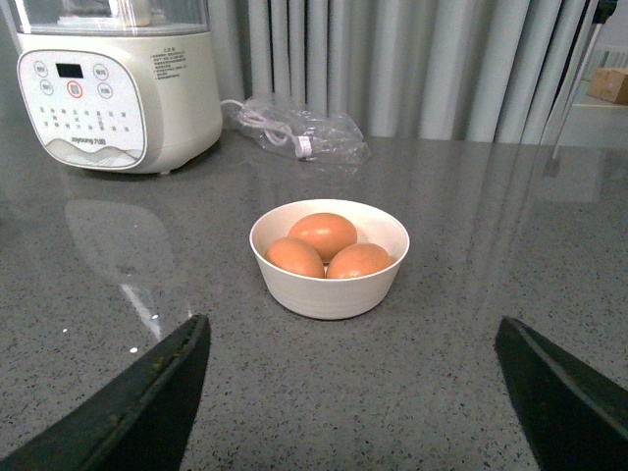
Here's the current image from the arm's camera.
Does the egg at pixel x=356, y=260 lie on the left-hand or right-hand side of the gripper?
Right!
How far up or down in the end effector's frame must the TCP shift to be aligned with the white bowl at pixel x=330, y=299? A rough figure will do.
Shift 9 centimetres down.
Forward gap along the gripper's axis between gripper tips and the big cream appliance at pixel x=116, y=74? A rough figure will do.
Still 37 centimetres.
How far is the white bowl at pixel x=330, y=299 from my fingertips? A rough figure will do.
Around 16 centimetres, I'd say.
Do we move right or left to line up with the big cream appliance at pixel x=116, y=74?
Left, no doubt.
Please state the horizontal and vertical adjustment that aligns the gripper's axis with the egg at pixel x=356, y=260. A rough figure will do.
Move the gripper 2 centimetres right and 7 centimetres down.
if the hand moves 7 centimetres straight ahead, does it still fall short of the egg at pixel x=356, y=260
yes
